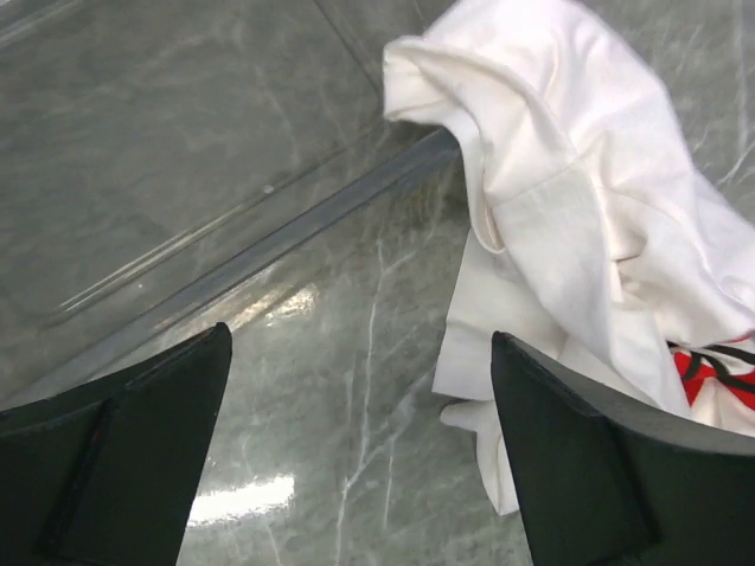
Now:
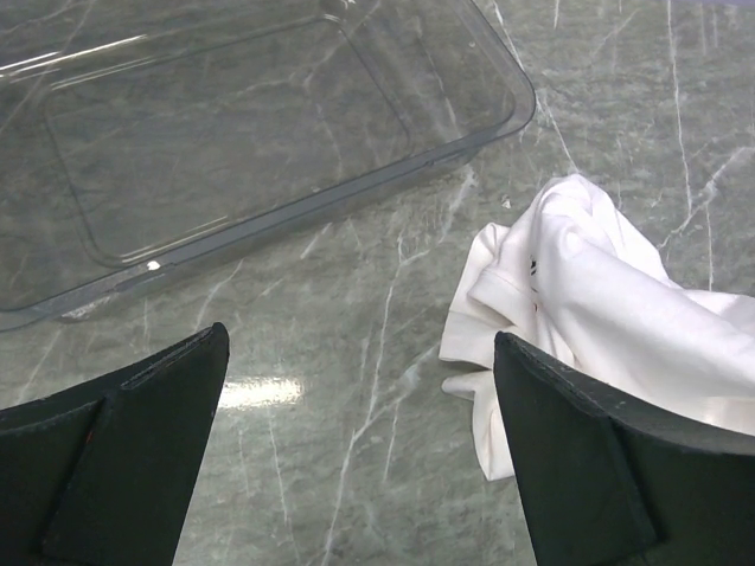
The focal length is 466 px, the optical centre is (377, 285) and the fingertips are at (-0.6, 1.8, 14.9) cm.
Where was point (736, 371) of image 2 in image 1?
out of view
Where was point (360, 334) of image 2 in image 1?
[343, 368]
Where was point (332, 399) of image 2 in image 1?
[318, 447]
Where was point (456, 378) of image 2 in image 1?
[457, 407]
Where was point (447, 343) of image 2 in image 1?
[444, 371]
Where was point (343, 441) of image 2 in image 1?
[335, 490]
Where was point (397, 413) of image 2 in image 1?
[393, 453]
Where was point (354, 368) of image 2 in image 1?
[340, 409]
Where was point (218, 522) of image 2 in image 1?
out of view
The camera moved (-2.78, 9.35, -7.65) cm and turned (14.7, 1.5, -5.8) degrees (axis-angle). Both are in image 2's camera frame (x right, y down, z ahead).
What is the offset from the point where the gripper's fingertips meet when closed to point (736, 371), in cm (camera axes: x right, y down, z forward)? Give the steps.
In image 1: out of view, so can't triangulate
Estimated depth ≈ 25.2 cm
Right of the camera ≈ 19.7 cm
Down from the camera ≈ 4.7 cm
From the fingertips = (right, down, depth) - fingertips = (19.7, 4.7, 25.2) - (-0.6, 1.8, 14.9) = (20.3, 2.9, 10.3) cm
Between the fingers? no
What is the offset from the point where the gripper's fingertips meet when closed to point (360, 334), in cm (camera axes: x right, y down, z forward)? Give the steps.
In image 1: (343, 368)
Lens distortion: small
Corrected for the turn = (343, 368) rotated by (-14.7, -1.5, 5.8) degrees = (312, 495)
Shift in y = 495 - 334 = 161 px
Pixels from centre = 495 - 285 = 210 px
Depth = (focal length · move down - pixels from centre · move ahead) / shift = (466 · 9.35 - 210 · (-7.65)) / 161 = (4357.1 - (-1606.5)) / 161 = 5963.6 / 161 = 37.0 cm
Right of the camera = (x - centre x) · depth / focal length = (360 - 377) · 37.0 / 466 = -1.3 cm
Down from the camera = (y - centre y) · depth / focal length = (334 - 285) · 37.0 / 466 = 3.9 cm
From the fingertips = (right, down, depth) - fingertips = (-1.3, 3.9, 37.0) - (-0.6, 1.8, 14.9) = (-0.7, 2.1, 22.1) cm
Between the fingers? no
